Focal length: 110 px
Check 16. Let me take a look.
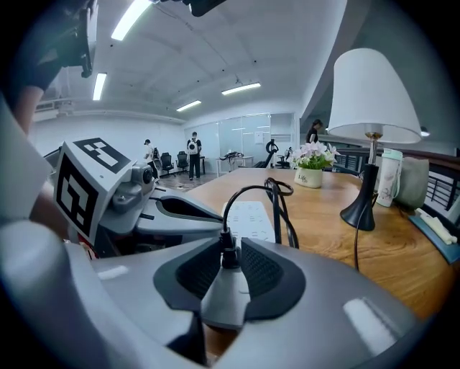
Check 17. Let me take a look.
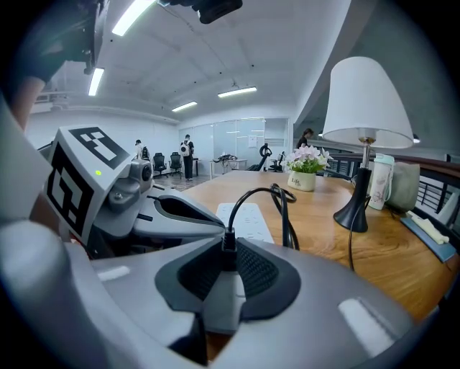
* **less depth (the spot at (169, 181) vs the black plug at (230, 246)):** black plug at (230, 246)
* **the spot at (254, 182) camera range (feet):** 1.8
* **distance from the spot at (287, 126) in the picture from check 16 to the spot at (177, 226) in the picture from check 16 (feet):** 15.4
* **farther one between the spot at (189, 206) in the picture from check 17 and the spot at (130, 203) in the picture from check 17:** spot at (189, 206) in the picture from check 17
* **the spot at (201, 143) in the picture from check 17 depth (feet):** 15.3
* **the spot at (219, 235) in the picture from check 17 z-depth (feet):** 0.4
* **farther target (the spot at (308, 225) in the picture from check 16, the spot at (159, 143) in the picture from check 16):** spot at (159, 143) in the picture from check 16
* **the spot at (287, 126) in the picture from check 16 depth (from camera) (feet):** 11.6
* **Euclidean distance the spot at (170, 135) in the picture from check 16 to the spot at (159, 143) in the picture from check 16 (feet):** 2.4
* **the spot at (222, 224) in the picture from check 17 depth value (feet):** 0.4
